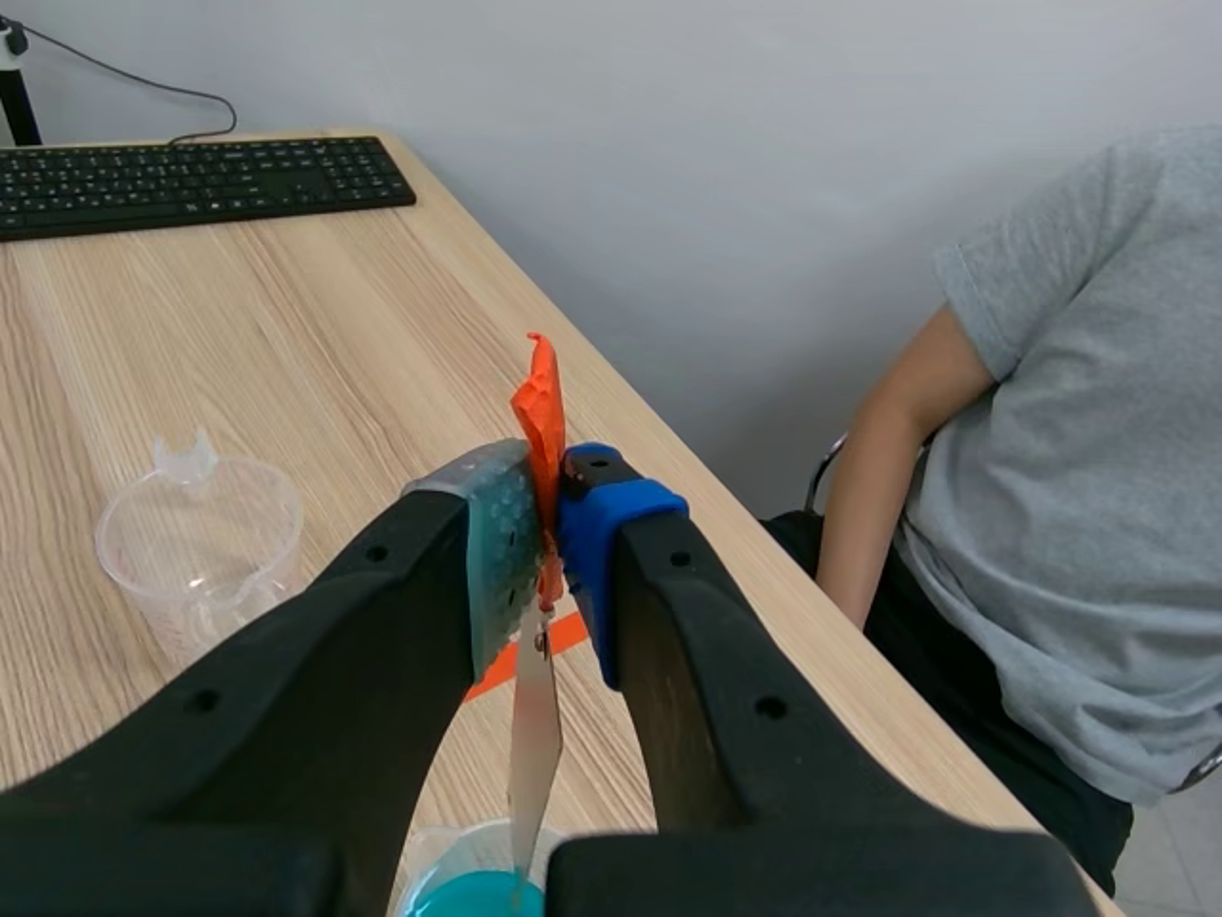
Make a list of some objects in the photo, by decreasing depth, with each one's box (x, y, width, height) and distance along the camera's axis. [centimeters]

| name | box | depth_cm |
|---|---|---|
| black keyboard | [0, 138, 416, 105] | 61.7 |
| orange strip | [466, 611, 122, 90] | 47.9 |
| clear plastic cup | [95, 432, 209, 235] | 45.4 |
| clear plastic cup | [390, 820, 173, 97] | 37.2 |

